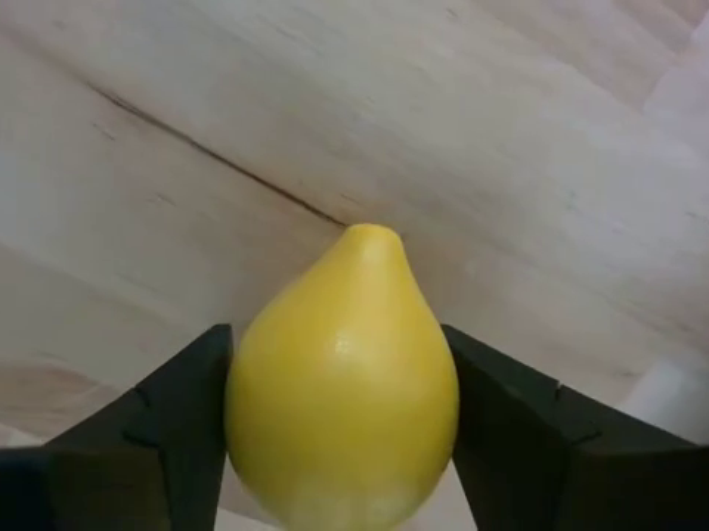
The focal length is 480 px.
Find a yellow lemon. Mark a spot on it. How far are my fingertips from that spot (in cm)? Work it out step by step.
Where the fingertips would meet: pixel (343, 347), depth ≈ 10.9 cm
Yellow lemon: pixel (340, 403), depth ≈ 7.9 cm
Forward = object depth − fingertip depth = 7.9 − 10.9 = -3.0 cm
Right of the fingertips ≈ -0.3 cm
Down from the fingertips ≈ 0.4 cm
Total distance = √(forward² + right² + down²) = √((-3.0)² + (-0.3)² + 0.4²) = 3.0 cm
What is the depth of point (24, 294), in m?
0.111
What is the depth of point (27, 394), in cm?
11.9
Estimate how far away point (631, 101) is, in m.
0.103
